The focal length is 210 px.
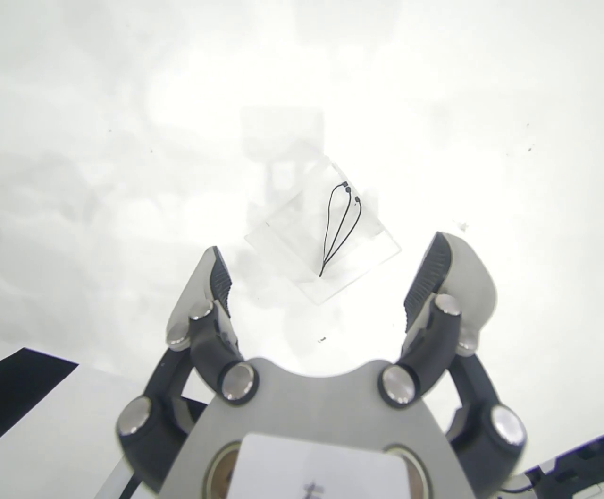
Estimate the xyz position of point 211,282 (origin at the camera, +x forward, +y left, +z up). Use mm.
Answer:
(96, 50, -23)

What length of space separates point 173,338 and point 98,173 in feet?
0.651

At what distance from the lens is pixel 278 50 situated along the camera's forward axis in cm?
15.3

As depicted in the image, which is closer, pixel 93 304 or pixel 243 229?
pixel 243 229

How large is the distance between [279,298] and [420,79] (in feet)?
0.787

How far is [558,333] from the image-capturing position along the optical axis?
0.259 meters

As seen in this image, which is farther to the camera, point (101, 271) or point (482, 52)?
point (101, 271)

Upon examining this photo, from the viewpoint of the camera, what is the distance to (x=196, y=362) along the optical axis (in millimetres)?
68

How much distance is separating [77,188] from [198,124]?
0.426 ft

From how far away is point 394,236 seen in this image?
211mm

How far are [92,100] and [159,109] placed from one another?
5.1 cm

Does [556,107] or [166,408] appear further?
[556,107]

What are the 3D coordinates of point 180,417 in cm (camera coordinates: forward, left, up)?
(6.5, 4.3, -5.7)

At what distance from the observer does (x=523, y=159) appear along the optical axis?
18.3 cm

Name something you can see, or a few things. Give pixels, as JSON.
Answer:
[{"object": "zip ties", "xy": [324, 263]}, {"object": "clear plate", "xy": [373, 250]}]

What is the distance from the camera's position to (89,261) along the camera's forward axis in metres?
0.217

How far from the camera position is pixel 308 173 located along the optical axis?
18.7 cm

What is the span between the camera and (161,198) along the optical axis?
0.634 ft
